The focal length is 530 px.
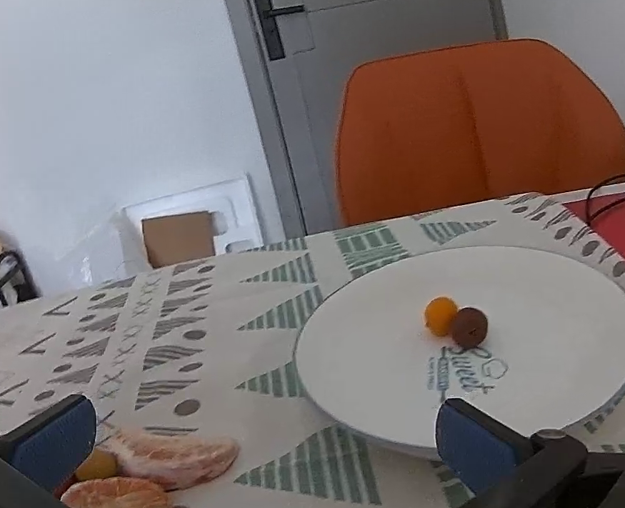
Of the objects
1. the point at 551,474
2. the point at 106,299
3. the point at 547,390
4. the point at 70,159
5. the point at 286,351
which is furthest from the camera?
the point at 70,159

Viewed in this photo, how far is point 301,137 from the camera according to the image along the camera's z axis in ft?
5.575

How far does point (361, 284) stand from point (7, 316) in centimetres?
44.2

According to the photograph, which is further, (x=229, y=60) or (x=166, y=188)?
(x=166, y=188)

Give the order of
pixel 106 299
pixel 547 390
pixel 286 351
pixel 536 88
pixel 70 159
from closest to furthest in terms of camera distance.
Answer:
pixel 547 390 → pixel 286 351 → pixel 106 299 → pixel 536 88 → pixel 70 159

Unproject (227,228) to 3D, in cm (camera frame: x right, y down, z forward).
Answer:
(-28.4, -8.7, 177.9)

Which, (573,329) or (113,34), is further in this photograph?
(113,34)

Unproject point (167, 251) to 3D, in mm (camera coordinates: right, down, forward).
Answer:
(-489, -9, 1765)

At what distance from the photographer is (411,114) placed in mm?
771

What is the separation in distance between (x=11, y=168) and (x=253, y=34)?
0.982 m

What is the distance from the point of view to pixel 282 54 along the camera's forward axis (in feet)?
5.252

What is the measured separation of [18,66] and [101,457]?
5.707ft

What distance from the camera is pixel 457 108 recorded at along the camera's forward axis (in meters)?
0.791

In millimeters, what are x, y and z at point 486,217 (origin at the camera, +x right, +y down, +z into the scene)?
(177, -37, 521)

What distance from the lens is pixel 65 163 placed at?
5.574ft

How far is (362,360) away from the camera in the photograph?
12.91 inches

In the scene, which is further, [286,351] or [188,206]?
[188,206]

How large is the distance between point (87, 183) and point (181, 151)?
14.20 inches

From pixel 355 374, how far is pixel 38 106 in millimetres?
1723

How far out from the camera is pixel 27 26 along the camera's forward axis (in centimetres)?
151.3

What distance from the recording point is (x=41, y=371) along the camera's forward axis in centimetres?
42.0

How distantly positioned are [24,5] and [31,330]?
4.945 ft

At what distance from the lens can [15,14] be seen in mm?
1491
